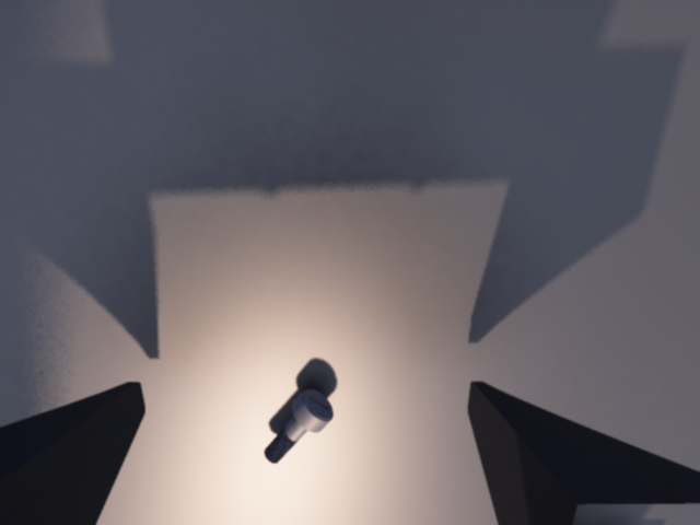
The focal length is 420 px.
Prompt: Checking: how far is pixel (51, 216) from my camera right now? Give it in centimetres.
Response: 10.4

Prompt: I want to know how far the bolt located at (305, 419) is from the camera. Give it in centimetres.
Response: 11.6

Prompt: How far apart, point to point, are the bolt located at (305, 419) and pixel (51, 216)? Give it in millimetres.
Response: 84

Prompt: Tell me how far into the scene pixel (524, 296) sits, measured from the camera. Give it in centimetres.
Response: 11.8

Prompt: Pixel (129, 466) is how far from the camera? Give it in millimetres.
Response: 133

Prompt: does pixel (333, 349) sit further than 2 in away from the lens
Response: Yes.

